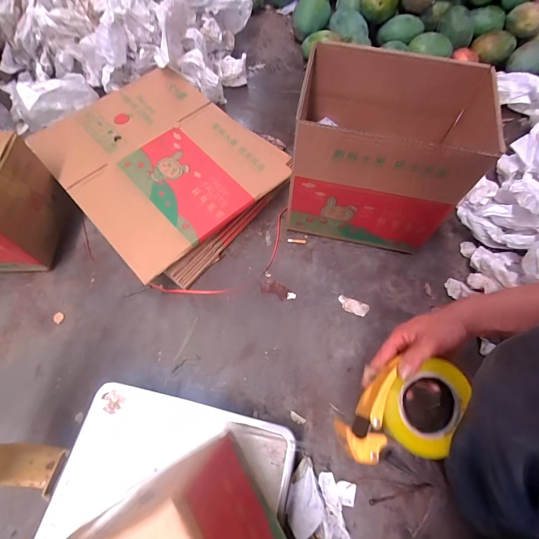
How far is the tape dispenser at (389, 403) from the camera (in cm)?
43.5
